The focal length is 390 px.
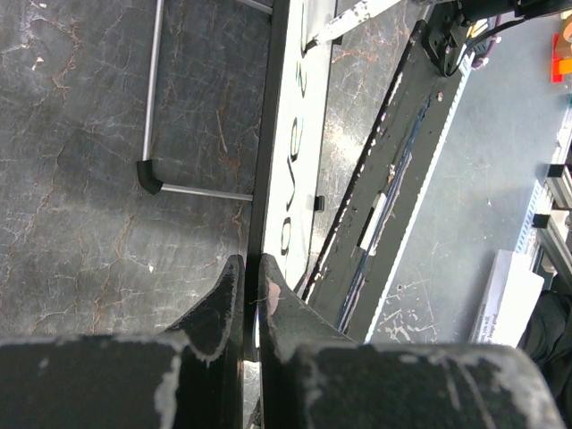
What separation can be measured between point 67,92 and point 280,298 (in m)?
0.211

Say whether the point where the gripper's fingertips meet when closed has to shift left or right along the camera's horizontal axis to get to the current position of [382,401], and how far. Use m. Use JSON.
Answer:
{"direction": "right", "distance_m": 0.021}

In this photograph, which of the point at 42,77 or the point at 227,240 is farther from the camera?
the point at 227,240

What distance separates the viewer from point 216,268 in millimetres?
316

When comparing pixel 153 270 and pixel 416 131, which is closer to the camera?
pixel 153 270

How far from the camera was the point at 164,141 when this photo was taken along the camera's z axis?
27.5cm

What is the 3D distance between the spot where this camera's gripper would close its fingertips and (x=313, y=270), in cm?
25.1

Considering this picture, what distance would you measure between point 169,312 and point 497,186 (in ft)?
1.923

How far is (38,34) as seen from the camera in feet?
0.706

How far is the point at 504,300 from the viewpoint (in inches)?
25.63

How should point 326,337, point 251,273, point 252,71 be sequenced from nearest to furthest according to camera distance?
1. point 326,337
2. point 251,273
3. point 252,71

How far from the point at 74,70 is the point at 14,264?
4.90 inches

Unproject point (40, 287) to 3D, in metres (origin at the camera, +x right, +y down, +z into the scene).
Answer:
(-0.154, 0.046, 0.230)

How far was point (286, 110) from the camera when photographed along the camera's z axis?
0.154 meters

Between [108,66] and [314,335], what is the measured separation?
239 mm

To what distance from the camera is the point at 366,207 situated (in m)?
0.441

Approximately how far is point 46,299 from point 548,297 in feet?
4.036

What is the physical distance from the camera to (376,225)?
0.453 meters

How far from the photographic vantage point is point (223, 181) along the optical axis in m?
0.311

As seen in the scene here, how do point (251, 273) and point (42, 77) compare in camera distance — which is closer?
point (251, 273)

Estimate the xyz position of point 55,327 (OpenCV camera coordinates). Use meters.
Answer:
(-0.149, 0.073, 0.238)

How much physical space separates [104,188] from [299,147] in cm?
13.8

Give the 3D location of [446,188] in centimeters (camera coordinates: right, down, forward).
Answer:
(22.0, -3.6, 55.1)

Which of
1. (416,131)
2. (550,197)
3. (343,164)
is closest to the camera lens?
(343,164)

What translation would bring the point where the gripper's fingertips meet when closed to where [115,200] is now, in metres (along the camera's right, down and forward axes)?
(-0.103, -0.029, 0.107)

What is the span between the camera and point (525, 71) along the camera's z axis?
2.262 feet

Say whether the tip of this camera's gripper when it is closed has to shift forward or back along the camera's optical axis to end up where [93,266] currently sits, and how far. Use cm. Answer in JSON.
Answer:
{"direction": "forward", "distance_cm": 10.2}
